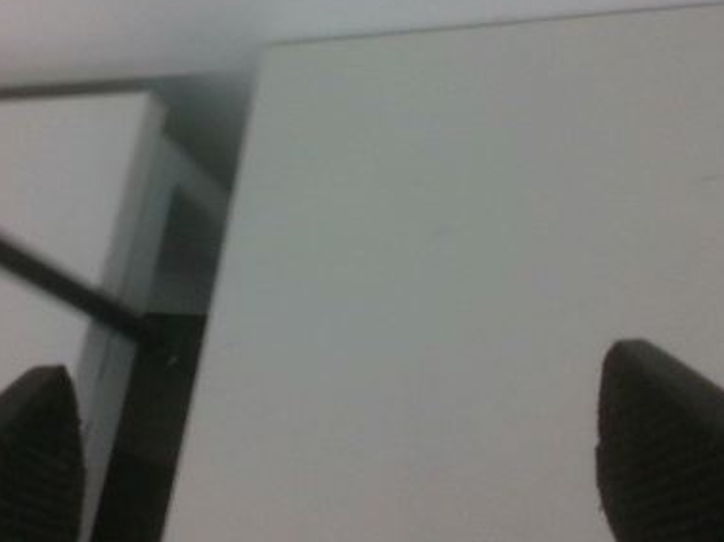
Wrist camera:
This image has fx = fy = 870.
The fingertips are 14 inches off the tabletop.
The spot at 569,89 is 0 inches above the tabletop.
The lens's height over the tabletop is 18 inches.
